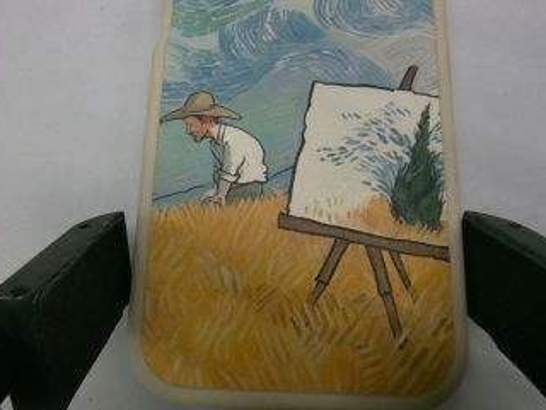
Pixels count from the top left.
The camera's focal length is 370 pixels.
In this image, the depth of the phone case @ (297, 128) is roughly 10 cm.
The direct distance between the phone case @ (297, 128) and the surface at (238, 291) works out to 4 cm.
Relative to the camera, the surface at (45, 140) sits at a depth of 11 cm.
